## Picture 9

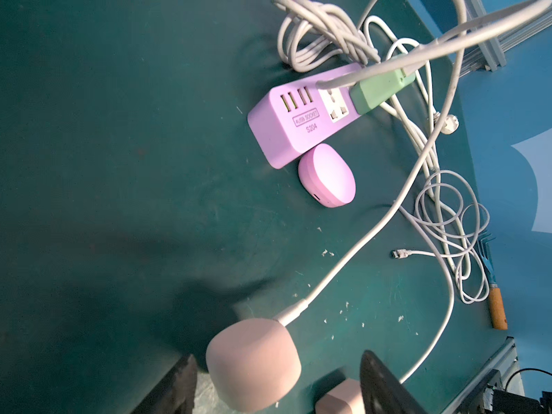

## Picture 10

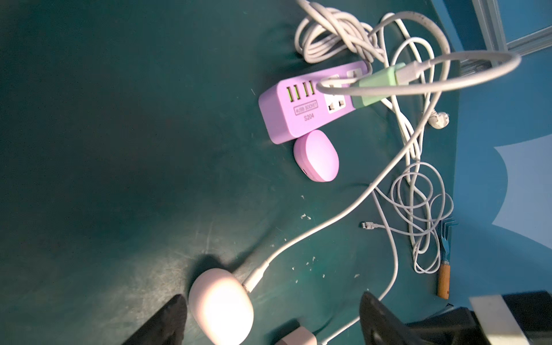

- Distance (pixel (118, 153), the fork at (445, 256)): 70.0 cm
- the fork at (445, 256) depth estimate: 50.6 cm
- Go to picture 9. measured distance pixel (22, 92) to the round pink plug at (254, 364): 16.2 cm
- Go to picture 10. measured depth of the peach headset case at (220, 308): 14.4 cm
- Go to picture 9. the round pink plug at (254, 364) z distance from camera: 10.5 cm
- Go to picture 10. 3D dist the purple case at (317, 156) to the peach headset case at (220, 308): 15.5 cm
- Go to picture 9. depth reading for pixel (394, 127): 35.0 cm
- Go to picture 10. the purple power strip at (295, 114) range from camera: 17.8 cm
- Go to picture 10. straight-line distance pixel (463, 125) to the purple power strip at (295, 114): 72.0 cm
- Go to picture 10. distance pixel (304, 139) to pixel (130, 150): 14.7 cm
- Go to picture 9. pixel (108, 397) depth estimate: 10.5 cm
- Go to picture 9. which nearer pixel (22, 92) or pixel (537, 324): pixel (22, 92)
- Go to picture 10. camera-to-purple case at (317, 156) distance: 20.4 cm
